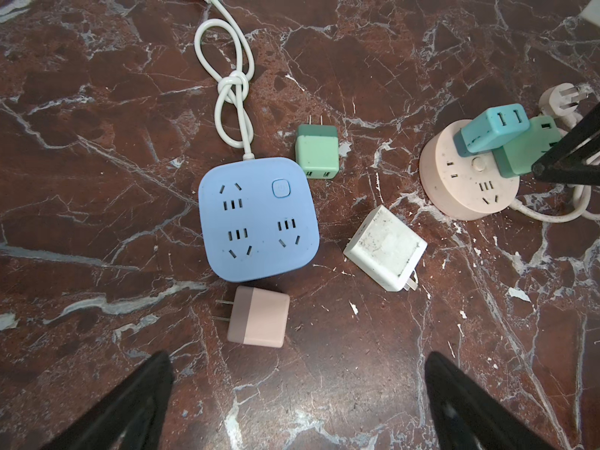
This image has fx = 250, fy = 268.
Input: Using depth, how far is the surface at x=241, y=146 from the surface at x=196, y=389?
Output: Roughly 21.0 centimetres
Input: Can you tell me which is farther away, the surface at x=94, y=425 or the surface at x=196, y=389?
Output: The surface at x=196, y=389
Input: Check which of the surface at x=113, y=342 and the surface at x=274, y=55 is farther from the camera.
Output: The surface at x=274, y=55
Input: Report the depth value at the surface at x=190, y=256.
Output: Roughly 23.4 centimetres
Input: Depth to the surface at x=288, y=305, please.
Output: Roughly 21.5 centimetres
Input: Estimate depth: the surface at x=241, y=146.
Output: Roughly 25.5 centimetres
